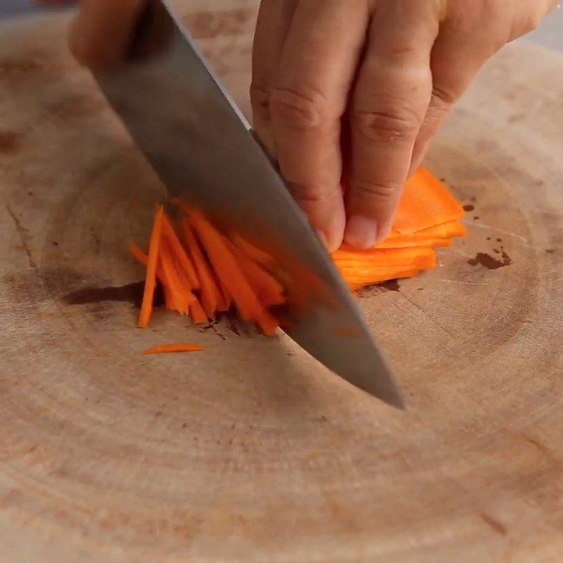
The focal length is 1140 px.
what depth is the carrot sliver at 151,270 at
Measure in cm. 31.9 centimetres
